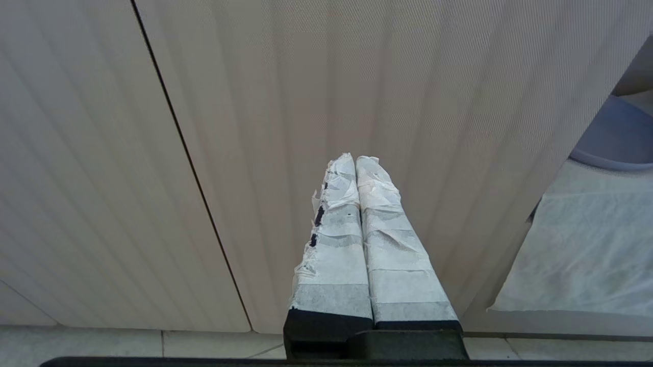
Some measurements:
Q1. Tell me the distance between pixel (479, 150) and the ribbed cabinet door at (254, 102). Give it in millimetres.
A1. 232

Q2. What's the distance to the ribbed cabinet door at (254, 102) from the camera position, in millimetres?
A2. 307

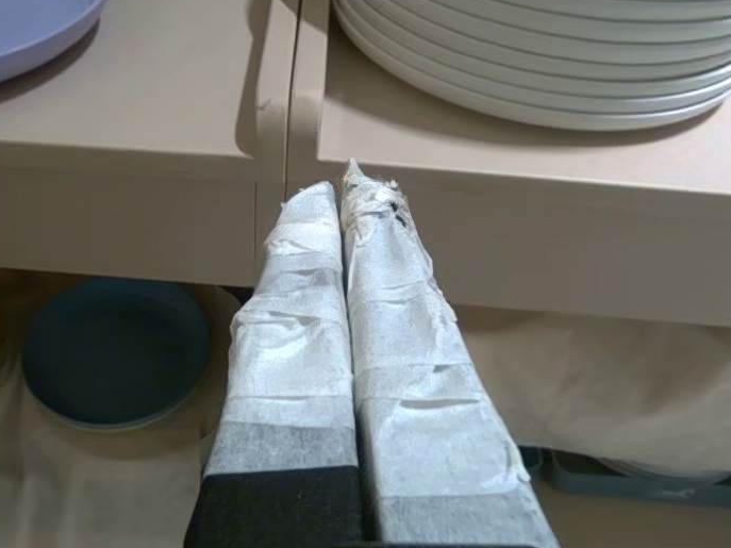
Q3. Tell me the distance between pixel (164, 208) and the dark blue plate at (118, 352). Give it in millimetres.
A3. 426

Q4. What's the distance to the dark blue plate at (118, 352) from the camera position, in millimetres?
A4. 699

